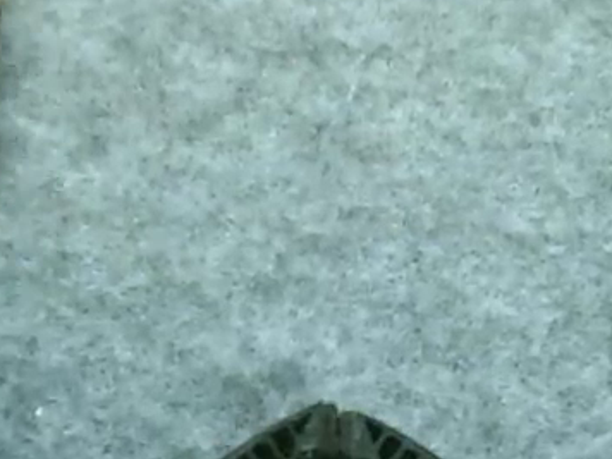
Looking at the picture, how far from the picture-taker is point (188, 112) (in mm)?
158

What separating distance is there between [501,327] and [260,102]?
65 millimetres

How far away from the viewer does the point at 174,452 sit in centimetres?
14.0

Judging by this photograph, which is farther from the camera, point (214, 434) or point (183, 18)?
point (183, 18)

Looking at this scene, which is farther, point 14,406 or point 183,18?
point 183,18

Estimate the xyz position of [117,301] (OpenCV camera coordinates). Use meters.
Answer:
(-0.035, 0.014, 0.148)

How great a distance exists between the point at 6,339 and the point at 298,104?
70 millimetres

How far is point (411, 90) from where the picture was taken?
0.521 feet

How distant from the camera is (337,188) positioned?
0.502 ft

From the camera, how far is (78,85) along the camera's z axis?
0.527ft

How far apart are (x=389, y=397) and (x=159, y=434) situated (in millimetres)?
42

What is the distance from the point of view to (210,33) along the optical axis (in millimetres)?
163

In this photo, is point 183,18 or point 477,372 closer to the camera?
point 477,372

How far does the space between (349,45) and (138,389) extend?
0.080 metres

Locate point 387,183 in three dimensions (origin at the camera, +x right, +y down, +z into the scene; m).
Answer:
(0.016, -0.009, 0.153)

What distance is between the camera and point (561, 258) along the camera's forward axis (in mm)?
148

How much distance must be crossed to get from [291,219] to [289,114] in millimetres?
22

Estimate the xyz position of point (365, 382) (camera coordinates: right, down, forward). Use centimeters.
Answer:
(1.1, 2.8, 14.2)

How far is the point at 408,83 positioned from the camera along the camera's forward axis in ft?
0.522

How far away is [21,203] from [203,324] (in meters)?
0.041

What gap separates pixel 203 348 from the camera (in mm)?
145
